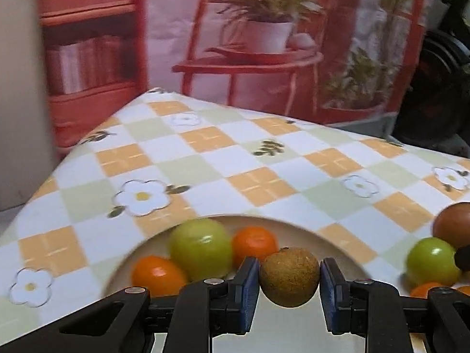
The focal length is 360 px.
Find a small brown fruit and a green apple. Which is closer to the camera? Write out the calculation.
Small brown fruit: at (290, 271), depth ≈ 14.2 cm
Green apple: at (199, 245), depth ≈ 24.1 cm
Depths: 14.2 < 24.1
Closer: small brown fruit
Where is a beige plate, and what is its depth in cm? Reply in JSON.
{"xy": [285, 336], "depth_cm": 23.6}
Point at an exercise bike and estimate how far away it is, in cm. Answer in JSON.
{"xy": [439, 108], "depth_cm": 137.7}
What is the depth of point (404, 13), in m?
1.12
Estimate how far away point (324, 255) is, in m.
0.28
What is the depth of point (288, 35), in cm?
90.2
